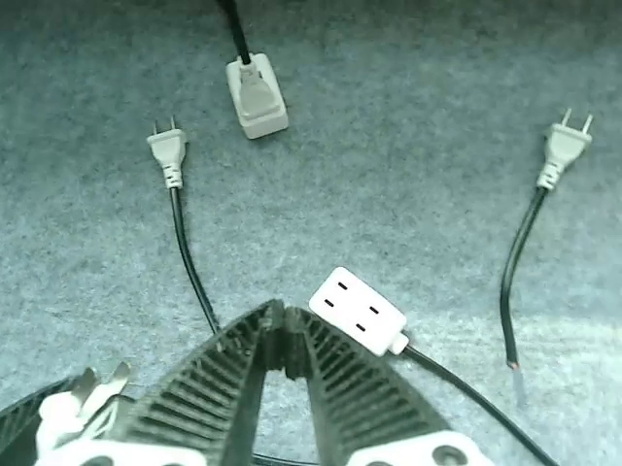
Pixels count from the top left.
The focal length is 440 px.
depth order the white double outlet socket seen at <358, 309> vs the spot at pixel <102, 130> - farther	The spot at pixel <102, 130>.
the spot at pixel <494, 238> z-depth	26.0 centimeters.
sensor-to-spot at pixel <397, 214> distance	27.0 centimeters.
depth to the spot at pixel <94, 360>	26.6 centimeters.
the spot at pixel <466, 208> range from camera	26.7 centimeters.
